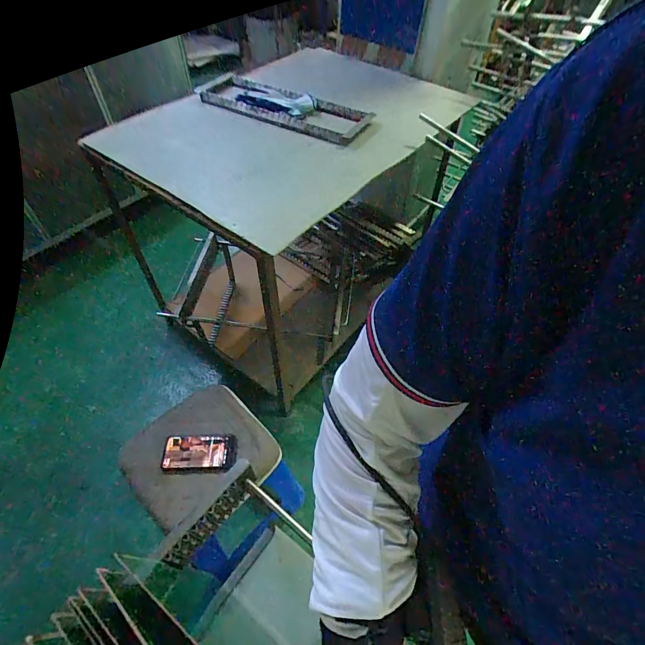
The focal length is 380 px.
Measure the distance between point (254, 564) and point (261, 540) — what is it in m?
0.040

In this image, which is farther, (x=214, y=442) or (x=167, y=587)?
(x=214, y=442)

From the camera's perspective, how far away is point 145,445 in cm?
90.6

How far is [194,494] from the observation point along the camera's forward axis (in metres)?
0.843

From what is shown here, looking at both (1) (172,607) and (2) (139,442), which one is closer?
(1) (172,607)

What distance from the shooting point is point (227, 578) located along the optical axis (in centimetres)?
68.5

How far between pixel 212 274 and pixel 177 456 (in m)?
1.064

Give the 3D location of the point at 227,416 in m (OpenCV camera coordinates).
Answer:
(-0.241, 0.239, 0.957)

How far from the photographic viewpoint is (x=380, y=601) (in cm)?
25.9

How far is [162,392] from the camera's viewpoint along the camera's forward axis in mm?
1546

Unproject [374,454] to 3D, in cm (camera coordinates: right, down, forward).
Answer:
(4.0, 10.3, 29.4)

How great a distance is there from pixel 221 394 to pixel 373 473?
2.559ft

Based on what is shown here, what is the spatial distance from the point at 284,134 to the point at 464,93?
0.808 meters

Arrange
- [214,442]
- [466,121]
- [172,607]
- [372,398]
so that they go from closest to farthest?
[372,398] < [172,607] < [214,442] < [466,121]

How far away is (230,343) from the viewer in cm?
142.0

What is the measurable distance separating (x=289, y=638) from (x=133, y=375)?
121.5 centimetres

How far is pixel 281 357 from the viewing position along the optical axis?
1405 mm

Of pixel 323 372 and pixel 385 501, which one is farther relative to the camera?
pixel 323 372

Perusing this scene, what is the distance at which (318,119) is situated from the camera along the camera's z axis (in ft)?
4.272

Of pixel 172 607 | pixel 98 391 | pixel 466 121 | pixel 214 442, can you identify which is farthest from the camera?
pixel 98 391

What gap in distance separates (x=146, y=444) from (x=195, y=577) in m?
0.343

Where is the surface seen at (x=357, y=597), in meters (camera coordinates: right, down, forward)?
(0.024, 0.192, 0.264)

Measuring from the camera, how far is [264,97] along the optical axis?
1365mm
